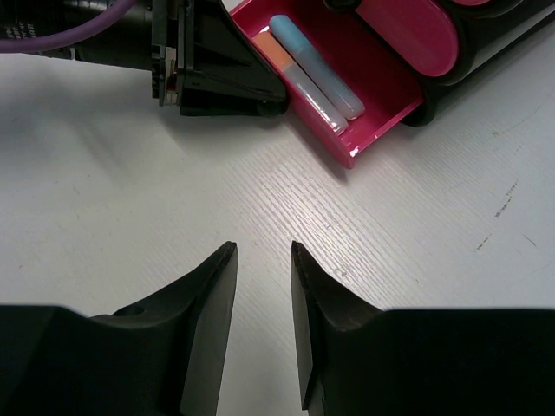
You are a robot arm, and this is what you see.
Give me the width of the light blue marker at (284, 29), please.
1.8 cm
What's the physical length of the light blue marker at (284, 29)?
11.7 cm
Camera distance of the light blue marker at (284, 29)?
29.4 cm
